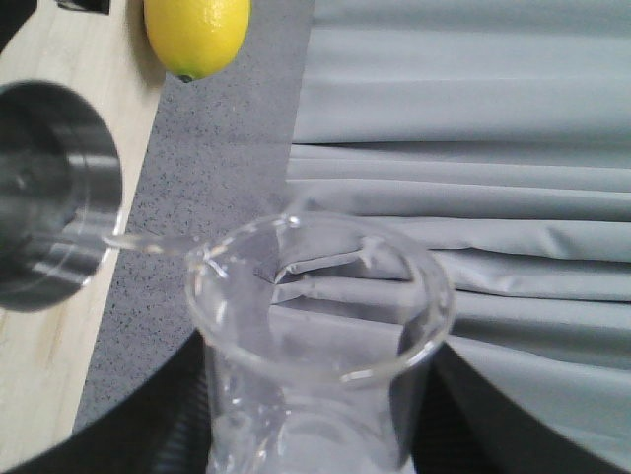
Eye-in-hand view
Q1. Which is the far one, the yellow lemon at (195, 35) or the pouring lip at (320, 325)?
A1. the yellow lemon

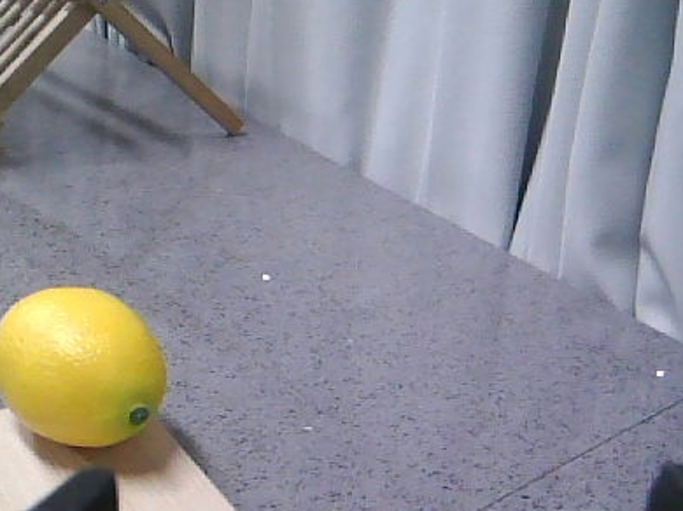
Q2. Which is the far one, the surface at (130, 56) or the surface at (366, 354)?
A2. the surface at (130, 56)

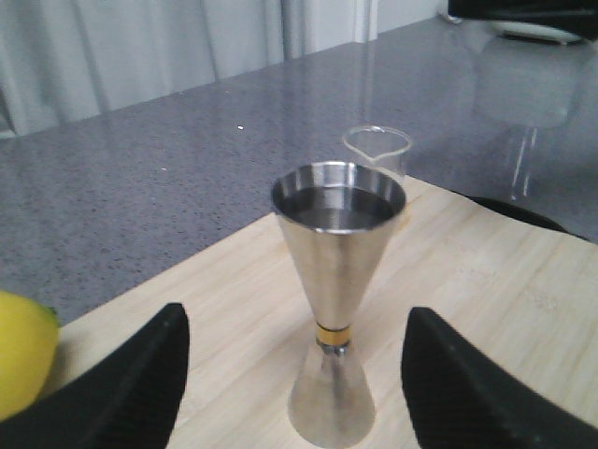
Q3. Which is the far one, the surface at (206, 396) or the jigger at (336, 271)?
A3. the surface at (206, 396)

